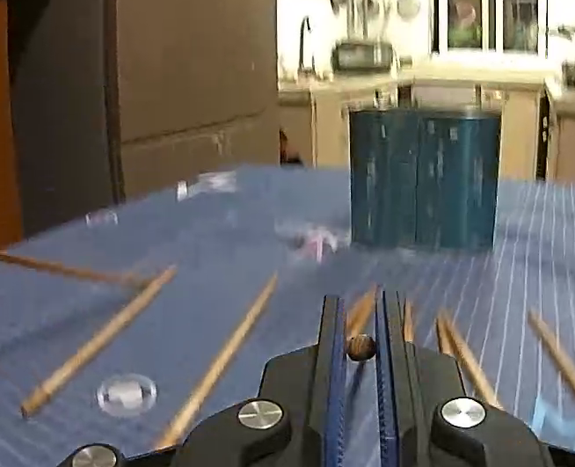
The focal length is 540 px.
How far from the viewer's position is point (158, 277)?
480 mm

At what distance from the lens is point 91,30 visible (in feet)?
3.09

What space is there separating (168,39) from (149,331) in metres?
0.79

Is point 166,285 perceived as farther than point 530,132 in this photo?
No

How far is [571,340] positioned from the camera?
331 millimetres

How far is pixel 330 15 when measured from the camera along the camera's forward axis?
3130 mm

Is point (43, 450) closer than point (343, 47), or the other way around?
point (43, 450)

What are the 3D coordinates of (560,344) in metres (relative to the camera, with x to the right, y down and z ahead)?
(0.182, 0.080, 0.330)

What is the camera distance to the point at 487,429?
7.6cm

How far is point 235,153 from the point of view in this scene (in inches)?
49.97

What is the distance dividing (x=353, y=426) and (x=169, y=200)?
526 millimetres

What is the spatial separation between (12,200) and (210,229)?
0.66 m

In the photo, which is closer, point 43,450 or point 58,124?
point 43,450

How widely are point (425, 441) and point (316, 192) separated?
2.236 ft

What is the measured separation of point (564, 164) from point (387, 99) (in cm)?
123.7

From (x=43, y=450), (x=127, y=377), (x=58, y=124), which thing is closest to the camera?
(x=43, y=450)

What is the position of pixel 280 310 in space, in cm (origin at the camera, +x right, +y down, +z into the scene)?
(-0.6, 6.0, 41.6)

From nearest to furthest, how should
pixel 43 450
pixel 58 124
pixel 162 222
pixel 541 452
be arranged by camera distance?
pixel 541 452 → pixel 43 450 → pixel 162 222 → pixel 58 124

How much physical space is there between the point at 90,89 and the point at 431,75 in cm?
245.2

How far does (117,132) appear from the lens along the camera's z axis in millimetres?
971

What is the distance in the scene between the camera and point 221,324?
39.6 cm

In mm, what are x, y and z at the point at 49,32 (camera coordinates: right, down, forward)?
(-519, -405, 1020)

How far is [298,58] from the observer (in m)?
2.70
